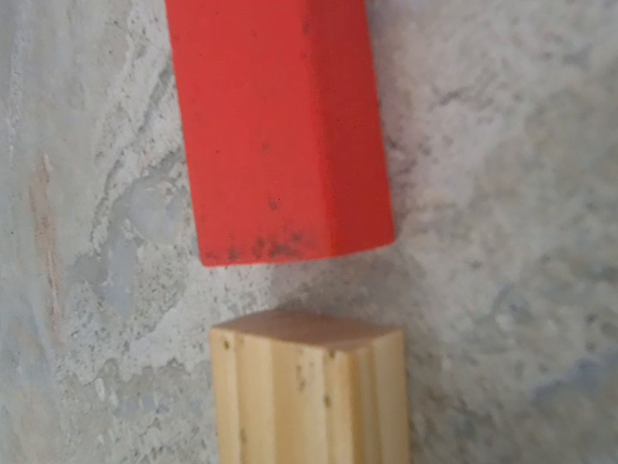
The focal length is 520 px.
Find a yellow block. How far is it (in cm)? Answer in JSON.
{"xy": [311, 377], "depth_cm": 7.3}
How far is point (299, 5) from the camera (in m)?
0.067
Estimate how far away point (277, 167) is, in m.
0.072
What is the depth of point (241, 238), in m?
0.079
